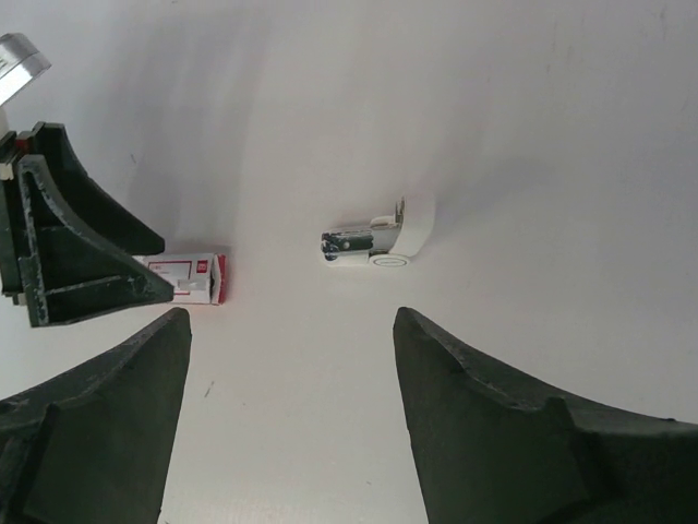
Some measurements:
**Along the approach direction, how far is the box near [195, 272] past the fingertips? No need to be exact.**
14 cm

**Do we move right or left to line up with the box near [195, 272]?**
left

